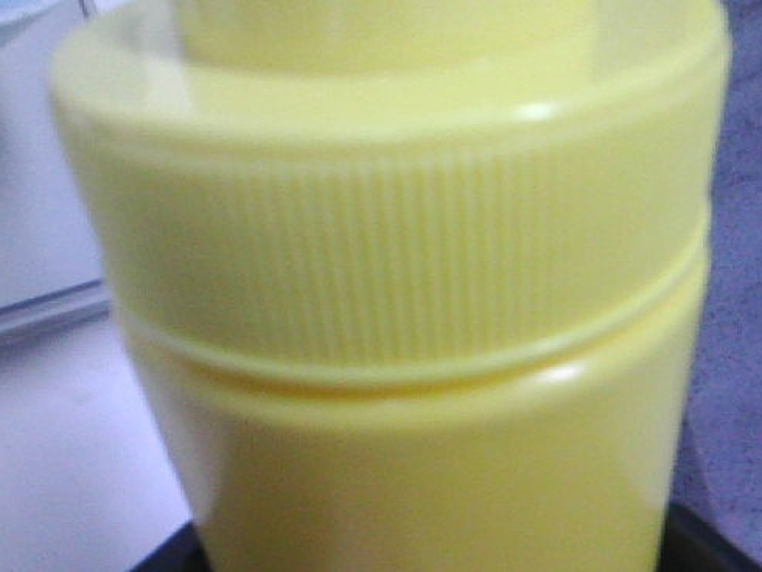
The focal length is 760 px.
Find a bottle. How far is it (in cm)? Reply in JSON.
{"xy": [403, 229], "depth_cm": 5.6}
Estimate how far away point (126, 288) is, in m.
0.067
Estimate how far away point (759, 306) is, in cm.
38.3
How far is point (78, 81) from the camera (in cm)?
6.2
